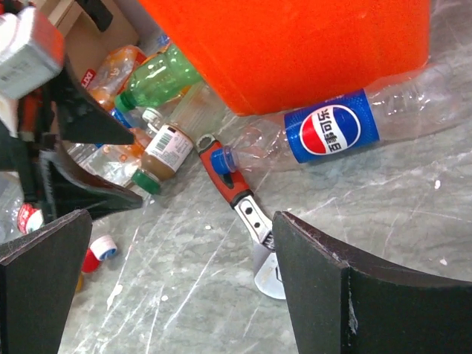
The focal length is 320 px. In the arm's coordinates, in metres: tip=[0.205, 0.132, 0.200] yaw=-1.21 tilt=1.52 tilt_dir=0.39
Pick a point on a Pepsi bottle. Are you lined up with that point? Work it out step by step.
Pepsi bottle: pixel (403, 108)
Spot straight below the gripper: (311, 310)
Gap right in the picture ≈ 0.125 m
Gap up in the picture ≈ 0.141 m
Picture right, in the arm's axes = (cos(yaw), sin(yaw)) = (cos(-1.21), sin(-1.21)) = (0.353, -0.936)
Picture up, in the arm's axes = (-sin(yaw), cos(yaw)) = (0.936, 0.353)
Move = gap right × picture right + gap up × picture up = 0.125 × (0.353, -0.936) + 0.141 × (0.936, 0.353) = (0.176, -0.067) m
Goal = tip + move = (0.205, 0.132) + (0.176, -0.067) = (0.381, 0.065) m
Distance to move = √(0.176² + (-0.067)²) = 0.188 m
Lined up (within 0.02 m)? 0.188 ≥ 0.02, so no
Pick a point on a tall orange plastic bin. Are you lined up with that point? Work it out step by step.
Tall orange plastic bin: pixel (283, 53)
Spot straight below the gripper: (311, 310)
Gap right in the picture ≈ 0.048 m (as if seen from straight overhead; perspective puts the point's pixel left of the landing spot)
Gap up in the picture ≈ 0.229 m
Picture right, in the arm's axes = (cos(yaw), sin(yaw)) = (cos(-1.21), sin(-1.21)) = (0.353, -0.936)
Picture up, in the arm's axes = (-sin(yaw), cos(yaw)) = (0.936, 0.353)
Move = gap right × picture right + gap up × picture up = 0.048 × (0.353, -0.936) + 0.229 × (0.936, 0.353) = (0.231, 0.036) m
Goal = tip + move = (0.205, 0.132) + (0.231, 0.036) = (0.436, 0.168) m
Distance to move = √(0.231² + 0.036²) = 0.234 m
Lined up (within 0.02 m)? 0.234 ≥ 0.02, so no
